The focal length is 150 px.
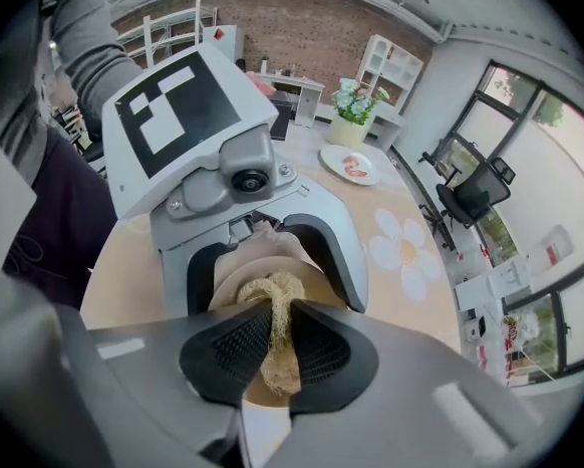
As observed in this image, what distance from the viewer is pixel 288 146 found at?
348 millimetres

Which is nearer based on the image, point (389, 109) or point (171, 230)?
point (171, 230)

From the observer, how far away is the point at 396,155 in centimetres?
260.7

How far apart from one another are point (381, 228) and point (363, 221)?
0.041m

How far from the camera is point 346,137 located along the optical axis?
14.26 inches

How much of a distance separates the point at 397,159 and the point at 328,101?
5.967 feet

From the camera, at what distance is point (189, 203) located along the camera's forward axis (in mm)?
95

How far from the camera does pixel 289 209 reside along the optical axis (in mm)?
115

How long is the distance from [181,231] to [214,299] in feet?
0.221

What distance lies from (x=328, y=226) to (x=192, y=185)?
0.109m

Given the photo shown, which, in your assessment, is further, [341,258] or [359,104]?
[359,104]

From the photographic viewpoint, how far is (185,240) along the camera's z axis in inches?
4.06

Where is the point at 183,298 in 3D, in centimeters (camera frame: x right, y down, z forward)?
(-9.0, 5.5, 10.4)

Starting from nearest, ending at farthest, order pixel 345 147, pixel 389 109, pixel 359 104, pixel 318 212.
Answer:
pixel 318 212
pixel 359 104
pixel 345 147
pixel 389 109

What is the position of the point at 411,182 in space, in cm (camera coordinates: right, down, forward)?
(207.2, -86.5, 215.8)

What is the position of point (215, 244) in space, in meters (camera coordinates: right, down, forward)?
(-0.059, 0.008, 0.109)

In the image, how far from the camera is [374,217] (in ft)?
0.910

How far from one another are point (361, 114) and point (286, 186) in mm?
364

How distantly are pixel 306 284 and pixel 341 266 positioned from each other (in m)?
0.039

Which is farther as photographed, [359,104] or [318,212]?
[359,104]

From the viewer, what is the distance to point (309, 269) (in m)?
0.141

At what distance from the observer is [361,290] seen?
0.404ft

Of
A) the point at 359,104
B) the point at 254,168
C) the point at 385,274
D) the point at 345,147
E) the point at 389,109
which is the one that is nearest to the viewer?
the point at 254,168
